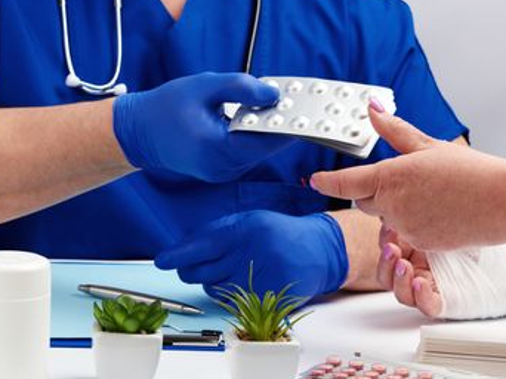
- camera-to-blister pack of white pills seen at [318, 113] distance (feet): 5
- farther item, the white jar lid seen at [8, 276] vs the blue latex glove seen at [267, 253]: blue latex glove
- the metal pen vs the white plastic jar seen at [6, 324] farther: metal pen
